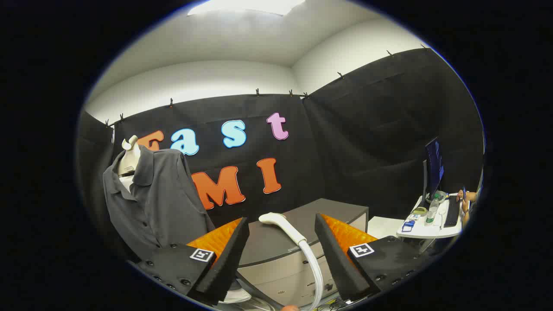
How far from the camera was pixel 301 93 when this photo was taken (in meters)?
1.789

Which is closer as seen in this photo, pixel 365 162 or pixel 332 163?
pixel 365 162

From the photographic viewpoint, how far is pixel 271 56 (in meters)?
1.558

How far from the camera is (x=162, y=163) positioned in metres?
0.350

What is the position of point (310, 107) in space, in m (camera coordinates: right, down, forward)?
(0.368, -0.733, 1.545)

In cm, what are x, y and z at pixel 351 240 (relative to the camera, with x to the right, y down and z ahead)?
(5.6, 7.1, 8.4)

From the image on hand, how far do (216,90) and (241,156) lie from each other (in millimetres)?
930

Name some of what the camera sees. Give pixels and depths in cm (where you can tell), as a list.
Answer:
- grey cabinet (276, 246): 37.7 cm
- small white table (427, 228)
- dark grey polo shirt (160, 198)
- pale mannequin torso (128, 160)
- monitor (433, 166)

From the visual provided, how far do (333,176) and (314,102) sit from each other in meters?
0.977

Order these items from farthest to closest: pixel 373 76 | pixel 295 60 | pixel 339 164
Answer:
pixel 295 60
pixel 339 164
pixel 373 76

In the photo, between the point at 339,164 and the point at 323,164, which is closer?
the point at 339,164

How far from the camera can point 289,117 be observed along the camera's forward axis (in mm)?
1488

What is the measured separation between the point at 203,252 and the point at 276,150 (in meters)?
1.297

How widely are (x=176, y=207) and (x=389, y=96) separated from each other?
1.445 m

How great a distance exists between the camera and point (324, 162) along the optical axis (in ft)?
4.873

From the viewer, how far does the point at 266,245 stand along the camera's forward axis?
393 millimetres

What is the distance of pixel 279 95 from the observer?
149.4 centimetres

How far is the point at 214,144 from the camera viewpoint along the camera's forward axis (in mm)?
1096
